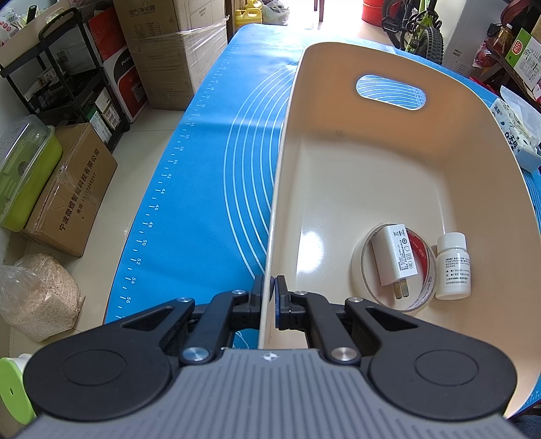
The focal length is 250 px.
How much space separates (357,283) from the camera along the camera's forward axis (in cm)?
20.8

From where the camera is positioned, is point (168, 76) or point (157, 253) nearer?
point (157, 253)

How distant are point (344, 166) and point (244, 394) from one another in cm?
25.7

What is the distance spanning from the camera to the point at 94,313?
606mm

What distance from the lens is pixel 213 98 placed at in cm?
31.7

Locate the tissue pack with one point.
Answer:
(517, 134)

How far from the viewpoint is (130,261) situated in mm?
220

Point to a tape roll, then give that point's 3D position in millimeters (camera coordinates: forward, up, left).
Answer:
(361, 270), at (206, -43, -78)

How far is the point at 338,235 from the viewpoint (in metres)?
0.23

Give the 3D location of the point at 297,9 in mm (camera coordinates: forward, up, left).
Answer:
(1504, 1710, -209)

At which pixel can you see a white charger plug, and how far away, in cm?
[395, 256], 18.9 cm

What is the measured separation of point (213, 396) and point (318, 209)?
0.21 m

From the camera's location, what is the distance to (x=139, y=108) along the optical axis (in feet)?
3.08

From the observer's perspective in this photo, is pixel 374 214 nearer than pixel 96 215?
Yes

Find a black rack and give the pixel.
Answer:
[68, 77]

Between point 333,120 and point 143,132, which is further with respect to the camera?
point 143,132

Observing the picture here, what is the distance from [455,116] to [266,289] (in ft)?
0.91

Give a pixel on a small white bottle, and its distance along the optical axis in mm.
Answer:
(453, 267), 188 mm

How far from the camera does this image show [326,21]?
1446mm

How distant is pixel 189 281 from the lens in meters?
0.21

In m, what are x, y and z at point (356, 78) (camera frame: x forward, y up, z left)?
(0.219, 0.145, -0.088)

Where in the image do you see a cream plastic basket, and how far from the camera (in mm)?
[389,162], 271 mm

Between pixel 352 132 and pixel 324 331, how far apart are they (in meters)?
0.26
